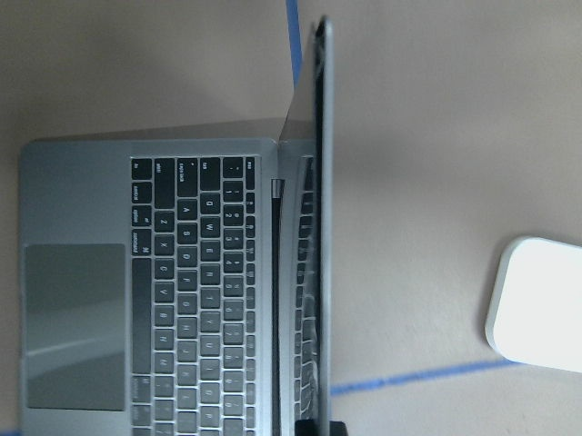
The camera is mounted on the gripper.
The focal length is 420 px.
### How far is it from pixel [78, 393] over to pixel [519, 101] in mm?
Looks like 479 mm.

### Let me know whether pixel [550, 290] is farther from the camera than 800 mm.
no

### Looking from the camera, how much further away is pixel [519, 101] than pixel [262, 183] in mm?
Looks like 62 mm.

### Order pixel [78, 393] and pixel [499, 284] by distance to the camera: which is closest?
Going with pixel [78, 393].

